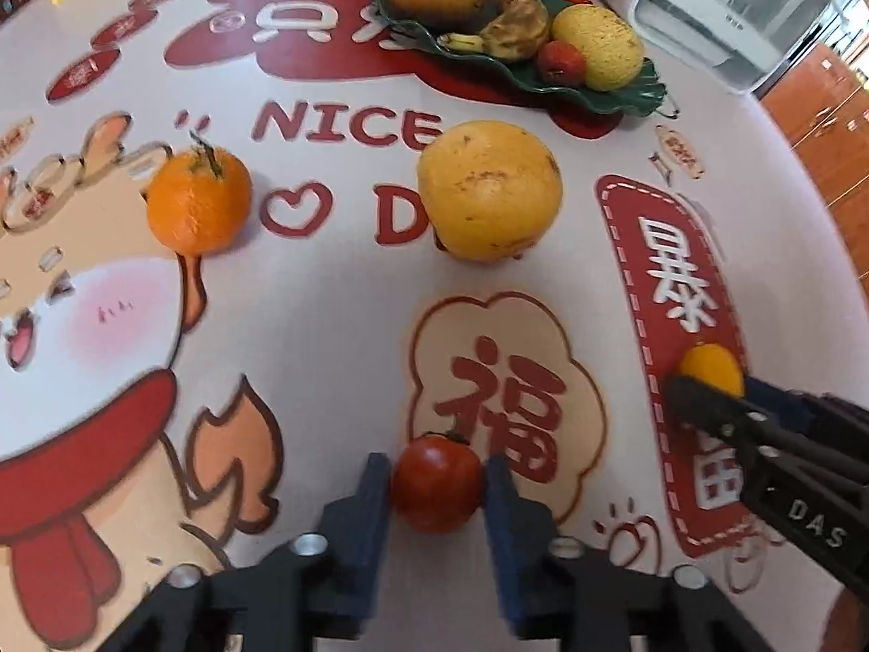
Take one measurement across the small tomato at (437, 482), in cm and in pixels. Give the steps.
Actual size ≈ 2.8 cm
Edge pixels: (427, 534), (447, 437)
Size in pixels = √((447 - 427)² + (534 - 437)²) = 99 px
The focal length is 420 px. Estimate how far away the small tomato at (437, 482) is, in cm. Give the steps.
Depth = focal length · actual size / size in pixels = 420 · 2.8 / 99 = 11.9 cm
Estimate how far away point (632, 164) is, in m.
0.22
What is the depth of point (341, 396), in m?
0.13
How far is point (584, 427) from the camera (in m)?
0.15
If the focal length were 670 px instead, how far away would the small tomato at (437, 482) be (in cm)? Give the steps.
Depth = focal length · actual size / size in pixels = 670 · 2.8 / 99 = 18.9 cm
